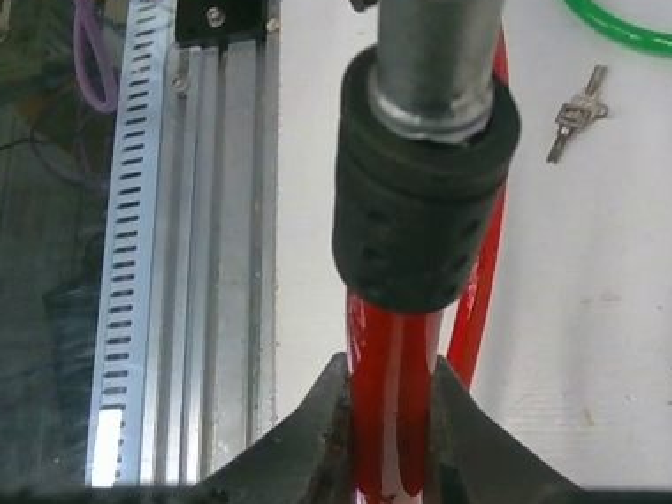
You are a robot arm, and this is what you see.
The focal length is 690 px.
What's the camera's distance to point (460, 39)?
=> 6.2 centimetres
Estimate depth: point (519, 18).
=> 45.6 centimetres
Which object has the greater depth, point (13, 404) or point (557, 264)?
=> Point (13, 404)
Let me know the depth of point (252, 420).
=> 42.3 centimetres
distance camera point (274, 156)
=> 47.8 centimetres
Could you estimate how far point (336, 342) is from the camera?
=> 41.8 centimetres
